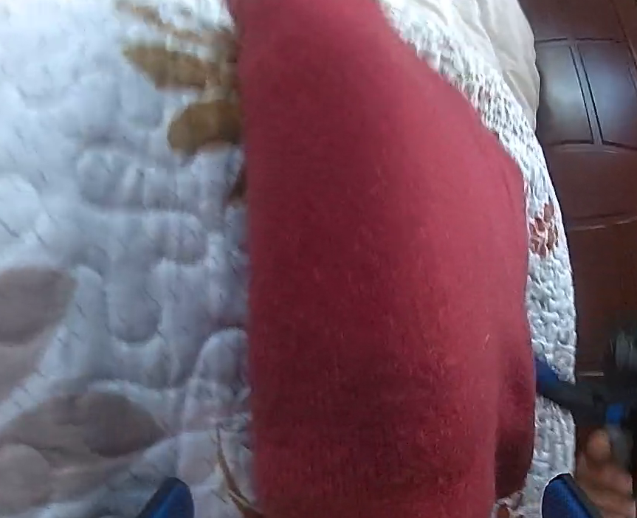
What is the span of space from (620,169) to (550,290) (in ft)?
2.132

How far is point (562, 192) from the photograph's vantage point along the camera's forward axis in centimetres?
97.2

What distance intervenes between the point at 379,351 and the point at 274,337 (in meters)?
0.032

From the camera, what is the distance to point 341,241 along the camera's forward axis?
13.0cm

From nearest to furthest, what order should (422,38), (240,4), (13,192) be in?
(13,192), (240,4), (422,38)

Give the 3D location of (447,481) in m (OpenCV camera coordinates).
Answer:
(0.038, 0.065, 0.119)

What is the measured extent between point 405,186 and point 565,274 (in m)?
0.510

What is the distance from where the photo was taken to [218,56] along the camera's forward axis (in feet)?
0.583

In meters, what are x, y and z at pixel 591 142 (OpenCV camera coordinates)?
(0.653, -0.323, 0.953)

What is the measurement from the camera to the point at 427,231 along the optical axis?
0.135 m

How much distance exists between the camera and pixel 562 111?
1.004 m

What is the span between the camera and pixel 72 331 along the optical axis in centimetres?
11.2

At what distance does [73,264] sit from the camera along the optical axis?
116mm

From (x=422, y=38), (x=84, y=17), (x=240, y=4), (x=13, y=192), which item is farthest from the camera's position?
(x=422, y=38)

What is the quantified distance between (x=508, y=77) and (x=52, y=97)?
0.943 metres

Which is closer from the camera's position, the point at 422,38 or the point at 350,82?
the point at 350,82

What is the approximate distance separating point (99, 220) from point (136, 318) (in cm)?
3.2

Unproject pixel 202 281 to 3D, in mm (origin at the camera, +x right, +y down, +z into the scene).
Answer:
(-39, 7, 149)

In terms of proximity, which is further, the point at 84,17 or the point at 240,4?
the point at 240,4

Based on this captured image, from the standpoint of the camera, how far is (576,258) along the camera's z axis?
931mm

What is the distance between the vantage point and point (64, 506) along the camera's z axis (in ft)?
0.320

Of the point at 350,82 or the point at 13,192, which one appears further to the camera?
the point at 350,82
